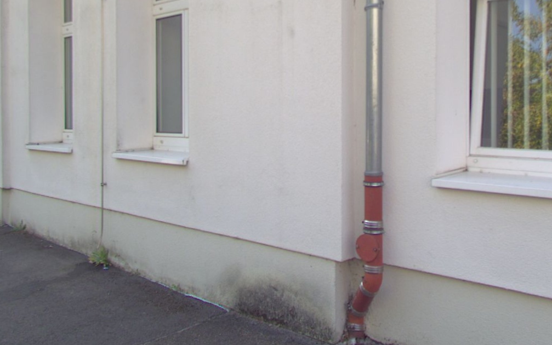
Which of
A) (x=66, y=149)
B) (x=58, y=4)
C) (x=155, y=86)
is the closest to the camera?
(x=155, y=86)

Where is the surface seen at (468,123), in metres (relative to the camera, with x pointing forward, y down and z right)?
(3.27, -0.29, 1.19)

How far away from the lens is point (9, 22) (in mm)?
6954

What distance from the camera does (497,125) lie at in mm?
3252

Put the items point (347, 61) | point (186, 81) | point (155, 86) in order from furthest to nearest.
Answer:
1. point (155, 86)
2. point (186, 81)
3. point (347, 61)

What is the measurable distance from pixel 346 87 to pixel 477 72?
2.71 ft

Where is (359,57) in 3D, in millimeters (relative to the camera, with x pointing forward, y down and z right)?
(3463, -728, 543)

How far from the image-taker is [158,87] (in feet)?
18.1

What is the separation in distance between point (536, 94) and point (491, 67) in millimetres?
324

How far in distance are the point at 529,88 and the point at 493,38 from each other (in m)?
0.39

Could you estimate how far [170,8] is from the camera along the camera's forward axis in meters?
5.64

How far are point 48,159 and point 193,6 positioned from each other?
267 centimetres

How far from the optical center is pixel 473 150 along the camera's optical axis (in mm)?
3285

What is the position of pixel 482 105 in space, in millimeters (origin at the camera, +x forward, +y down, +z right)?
(3341, -412, 1302)

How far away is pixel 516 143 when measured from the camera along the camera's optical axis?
3.19 m

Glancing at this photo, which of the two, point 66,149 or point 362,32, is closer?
point 362,32

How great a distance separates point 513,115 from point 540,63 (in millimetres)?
355

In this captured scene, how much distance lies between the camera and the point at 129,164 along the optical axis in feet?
17.0

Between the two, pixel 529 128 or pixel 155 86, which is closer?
pixel 529 128

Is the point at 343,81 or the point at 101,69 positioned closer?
the point at 343,81

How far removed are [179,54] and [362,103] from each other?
9.05 feet

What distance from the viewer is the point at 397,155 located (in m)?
3.30

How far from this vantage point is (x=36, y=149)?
21.7ft
